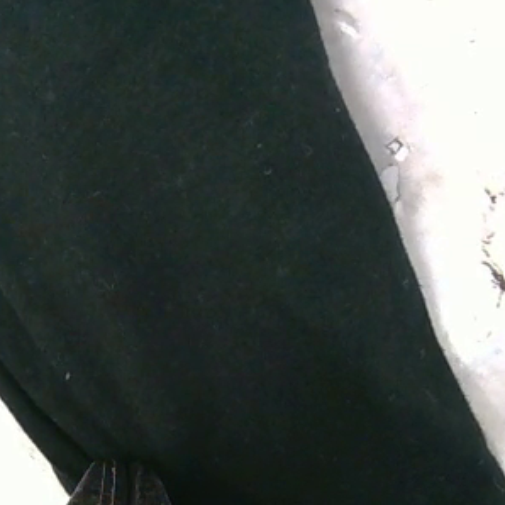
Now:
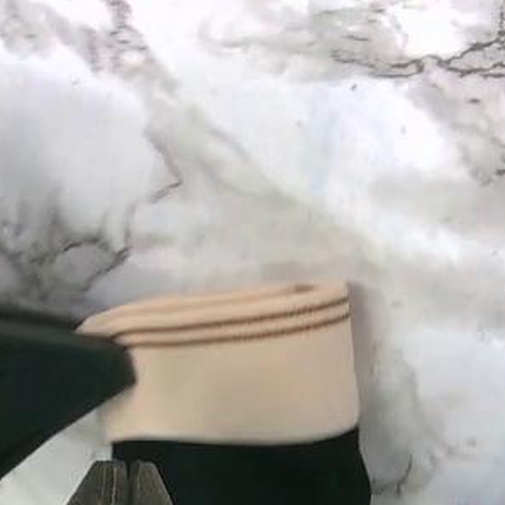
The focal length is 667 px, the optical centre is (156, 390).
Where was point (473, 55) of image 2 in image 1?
out of view
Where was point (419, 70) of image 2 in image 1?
out of view
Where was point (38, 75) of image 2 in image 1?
out of view
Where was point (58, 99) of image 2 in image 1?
out of view
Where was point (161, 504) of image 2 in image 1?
on the gripper
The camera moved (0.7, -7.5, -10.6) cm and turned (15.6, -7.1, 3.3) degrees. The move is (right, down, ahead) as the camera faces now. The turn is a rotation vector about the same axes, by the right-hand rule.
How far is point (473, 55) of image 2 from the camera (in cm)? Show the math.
Same point in image 1: out of view, so can't triangulate
Depth ≈ 13.9 cm
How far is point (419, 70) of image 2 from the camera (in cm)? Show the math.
Same point in image 1: out of view, so can't triangulate
Depth ≈ 14.5 cm
